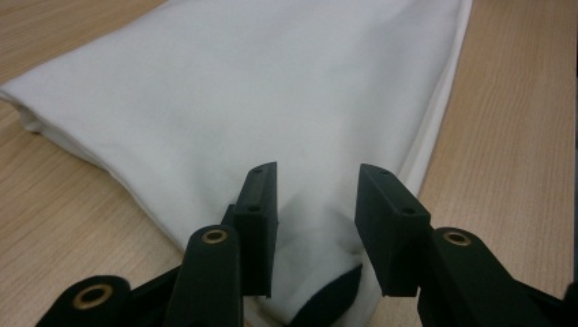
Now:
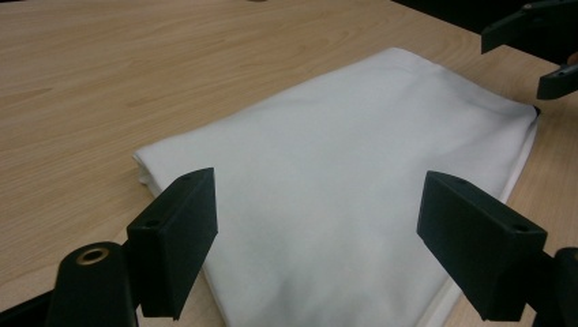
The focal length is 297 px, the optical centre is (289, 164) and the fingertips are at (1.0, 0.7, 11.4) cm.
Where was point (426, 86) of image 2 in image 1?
out of view
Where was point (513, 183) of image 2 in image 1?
[463, 31]
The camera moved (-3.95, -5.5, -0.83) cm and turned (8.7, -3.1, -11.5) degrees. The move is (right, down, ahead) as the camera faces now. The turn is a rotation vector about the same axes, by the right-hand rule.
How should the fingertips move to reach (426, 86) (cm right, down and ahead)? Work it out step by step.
Same point in image 1: out of view, so can't triangulate
Estimated depth ≈ 29.8 cm
Right of the camera = (x - centre x) × depth / focal length = (426 - 289) × 29.8 / 297 = 13.7 cm
Down from the camera = (y - centre y) × depth / focal length = (86 - 164) × 29.8 / 297 = -7.8 cm
From the fingertips = (right, down, depth) - fingertips = (13.7, -7.8, 29.8) - (1.0, 0.7, 11.4) = (12.7, -8.5, 18.4) cm
Is that point where the fingertips would close? no
